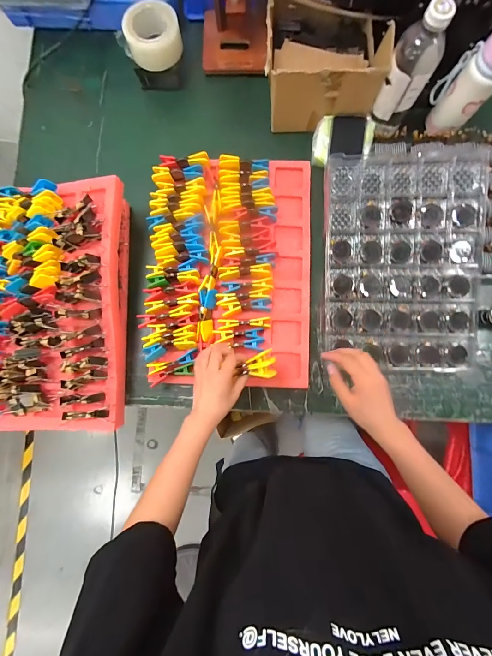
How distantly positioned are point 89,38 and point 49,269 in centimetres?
62.0

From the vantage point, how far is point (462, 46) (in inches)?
24.00

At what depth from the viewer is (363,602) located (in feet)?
0.768

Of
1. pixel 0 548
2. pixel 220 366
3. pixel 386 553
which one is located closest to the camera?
pixel 386 553

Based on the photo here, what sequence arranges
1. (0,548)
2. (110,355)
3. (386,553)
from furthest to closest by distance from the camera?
(0,548), (110,355), (386,553)

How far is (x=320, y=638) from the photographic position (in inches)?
8.20

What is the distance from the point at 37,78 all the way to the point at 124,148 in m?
0.258

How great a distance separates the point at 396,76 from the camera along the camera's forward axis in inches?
21.77

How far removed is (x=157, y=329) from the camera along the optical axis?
598mm

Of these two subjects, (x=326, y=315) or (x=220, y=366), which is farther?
(x=326, y=315)

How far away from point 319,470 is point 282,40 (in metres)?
0.884

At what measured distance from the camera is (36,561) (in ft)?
4.549

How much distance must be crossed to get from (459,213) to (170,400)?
0.703 m

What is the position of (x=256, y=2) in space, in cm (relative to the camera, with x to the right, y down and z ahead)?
(2.3, -71.9, 64.9)

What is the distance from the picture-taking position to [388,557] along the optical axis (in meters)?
0.272

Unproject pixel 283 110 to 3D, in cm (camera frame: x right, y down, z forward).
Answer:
(8.3, -47.7, 64.6)

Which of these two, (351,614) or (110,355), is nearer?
(351,614)

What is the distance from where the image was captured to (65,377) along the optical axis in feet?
1.935

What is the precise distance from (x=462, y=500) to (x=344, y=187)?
56.7 cm

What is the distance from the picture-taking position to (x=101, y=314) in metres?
0.566

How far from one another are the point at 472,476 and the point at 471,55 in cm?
98.1

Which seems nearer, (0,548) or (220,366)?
(220,366)

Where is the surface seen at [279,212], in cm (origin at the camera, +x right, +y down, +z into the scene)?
(7.5, -25.9, 66.2)
